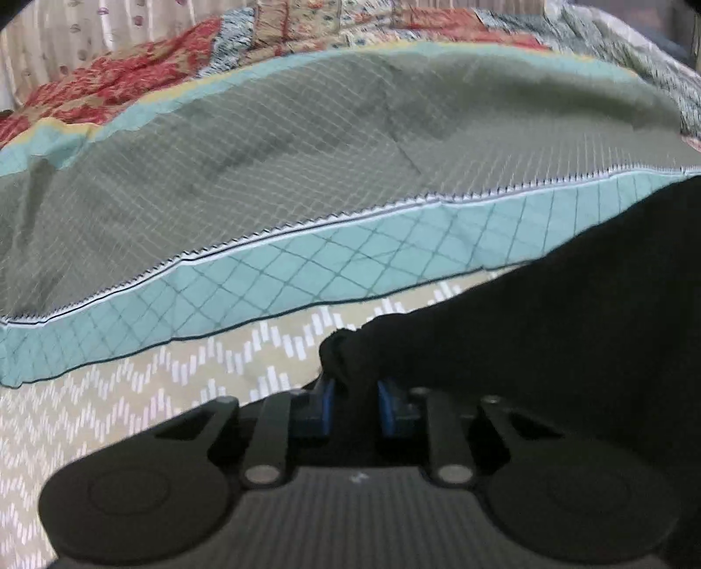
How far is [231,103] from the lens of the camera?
299mm

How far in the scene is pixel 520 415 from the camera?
0.258 ft

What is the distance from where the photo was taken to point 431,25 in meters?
0.535

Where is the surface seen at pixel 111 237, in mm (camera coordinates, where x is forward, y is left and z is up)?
(282, 277, 70)

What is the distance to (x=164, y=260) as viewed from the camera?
0.257 m

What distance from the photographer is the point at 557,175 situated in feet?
0.893

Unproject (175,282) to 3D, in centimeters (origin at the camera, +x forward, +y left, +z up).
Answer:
(23.5, 15.0, 1.4)

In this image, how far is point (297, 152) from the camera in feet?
1.031

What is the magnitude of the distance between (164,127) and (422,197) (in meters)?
0.313

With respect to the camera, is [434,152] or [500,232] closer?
[500,232]

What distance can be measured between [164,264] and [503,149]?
360 millimetres

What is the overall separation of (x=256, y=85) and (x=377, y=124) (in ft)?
0.484

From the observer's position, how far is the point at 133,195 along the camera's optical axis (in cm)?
29.4

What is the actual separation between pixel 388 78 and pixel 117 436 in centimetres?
41.2

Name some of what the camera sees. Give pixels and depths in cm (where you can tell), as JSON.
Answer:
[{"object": "black pants", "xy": [570, 307]}, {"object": "bed", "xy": [132, 394], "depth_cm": 17.6}]

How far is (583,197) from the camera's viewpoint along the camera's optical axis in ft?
0.817

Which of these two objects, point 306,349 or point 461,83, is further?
point 461,83

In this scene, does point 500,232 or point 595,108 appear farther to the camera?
point 595,108
